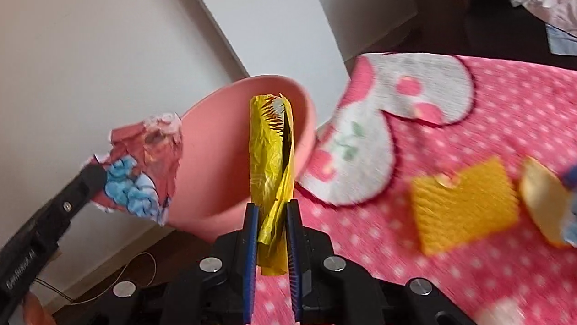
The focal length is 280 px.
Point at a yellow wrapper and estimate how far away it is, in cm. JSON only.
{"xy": [270, 113], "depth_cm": 14.5}
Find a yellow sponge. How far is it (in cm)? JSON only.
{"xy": [458, 211], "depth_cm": 16.3}
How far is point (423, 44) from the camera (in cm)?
110.6
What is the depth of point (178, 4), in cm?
67.5
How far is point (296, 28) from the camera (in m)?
0.726
